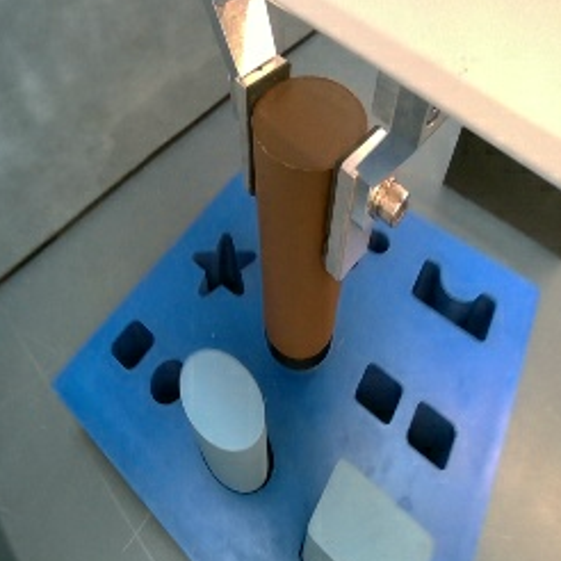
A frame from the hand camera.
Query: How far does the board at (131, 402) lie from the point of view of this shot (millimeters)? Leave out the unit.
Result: 206
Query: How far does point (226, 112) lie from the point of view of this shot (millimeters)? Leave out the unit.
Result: 427
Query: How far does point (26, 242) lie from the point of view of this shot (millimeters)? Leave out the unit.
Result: 317
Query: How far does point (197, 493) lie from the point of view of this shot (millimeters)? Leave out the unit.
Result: 183
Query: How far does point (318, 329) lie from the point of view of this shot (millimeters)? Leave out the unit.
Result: 178
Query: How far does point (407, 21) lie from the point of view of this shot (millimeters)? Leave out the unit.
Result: 72
